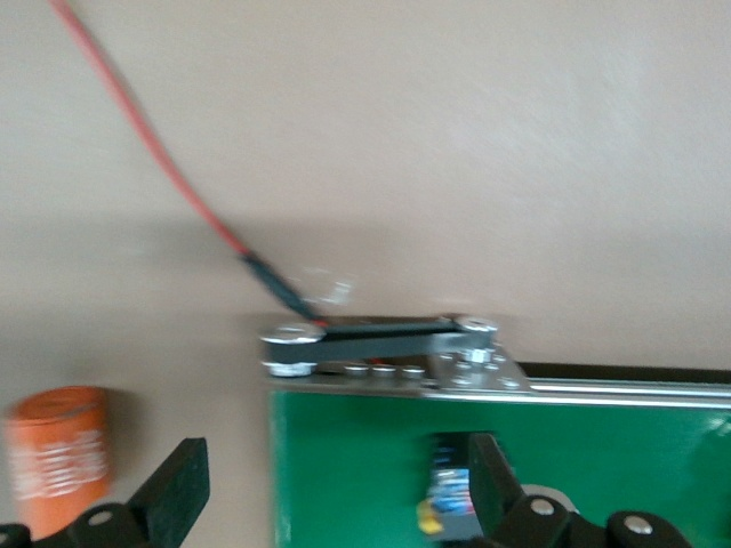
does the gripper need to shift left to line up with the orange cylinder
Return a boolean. True
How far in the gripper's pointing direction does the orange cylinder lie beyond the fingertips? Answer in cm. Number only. 9.4
